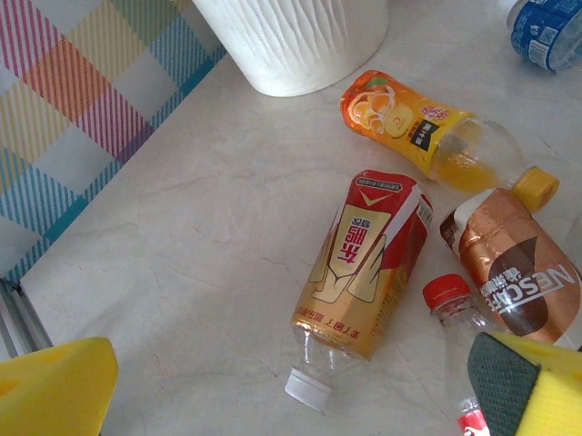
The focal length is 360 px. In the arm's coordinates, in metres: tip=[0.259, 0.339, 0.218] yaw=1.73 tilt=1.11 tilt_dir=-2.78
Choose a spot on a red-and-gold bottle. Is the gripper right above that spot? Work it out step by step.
Red-and-gold bottle: pixel (367, 262)
Going straight down, the gripper lands at: (400, 425)
Offset right in the picture: about 0.003 m
Offset up in the picture: about 0.095 m
Picture right, in the arm's axes = (cos(yaw), sin(yaw)) = (cos(1.73), sin(1.73)) = (-0.159, 0.987)
Picture up, in the arm's axes = (-sin(yaw), cos(yaw)) = (-0.987, -0.159)
Move = offset right * picture right + offset up * picture up = 0.003 * (-0.159, 0.987) + 0.095 * (-0.987, -0.159) = (-0.094, -0.012) m
Target = tip + move = (0.259, 0.339) + (-0.094, -0.012) = (0.165, 0.327) m
Length of the move = sqrt((-0.094)^2 + (-0.012)^2) = 0.095 m
Lined up (within 0.02 m)? 0.095 >= 0.02, so no
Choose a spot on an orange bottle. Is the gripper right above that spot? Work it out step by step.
Orange bottle: pixel (408, 123)
Going straight down, the gripper lands at: (400, 425)
Offset right in the picture: about 0.055 m
Offset up in the picture: about 0.223 m
Picture right, in the arm's axes = (cos(yaw), sin(yaw)) = (cos(1.73), sin(1.73)) = (-0.159, 0.987)
Picture up, in the arm's axes = (-sin(yaw), cos(yaw)) = (-0.987, -0.159)
Move = offset right * picture right + offset up * picture up = 0.055 * (-0.159, 0.987) + 0.223 * (-0.987, -0.159) = (-0.229, 0.019) m
Target = tip + move = (0.259, 0.339) + (-0.229, 0.019) = (0.030, 0.358) m
Length of the move = sqrt((-0.229)^2 + 0.019^2) = 0.230 m
Lined up (within 0.02 m)? 0.230 >= 0.02, so no
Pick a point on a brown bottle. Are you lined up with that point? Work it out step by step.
Brown bottle: pixel (513, 262)
Going straight down, the gripper lands at: (400, 425)
Offset right in the picture: about 0.090 m
Offset up in the picture: about 0.079 m
Picture right, in the arm's axes = (cos(yaw), sin(yaw)) = (cos(1.73), sin(1.73)) = (-0.159, 0.987)
Picture up, in the arm's axes = (-sin(yaw), cos(yaw)) = (-0.987, -0.159)
Move = offset right * picture right + offset up * picture up = 0.090 * (-0.159, 0.987) + 0.079 * (-0.987, -0.159) = (-0.092, 0.076) m
Target = tip + move = (0.259, 0.339) + (-0.092, 0.076) = (0.167, 0.415) m
Length of the move = sqrt((-0.092)^2 + 0.076^2) = 0.119 m
Lined up (within 0.02 m)? 0.119 >= 0.02, so no
